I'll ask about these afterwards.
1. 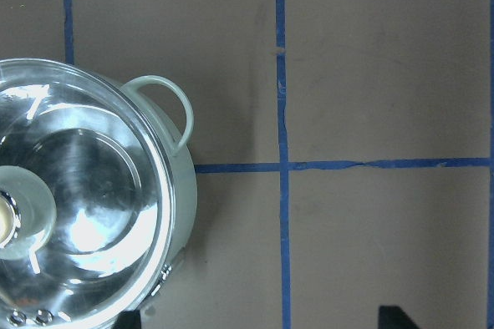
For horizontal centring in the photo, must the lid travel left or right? Right.
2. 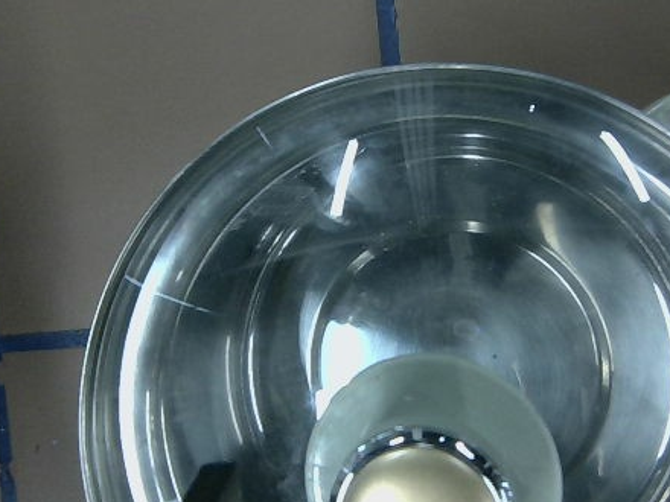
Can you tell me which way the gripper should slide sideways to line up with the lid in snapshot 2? Right.
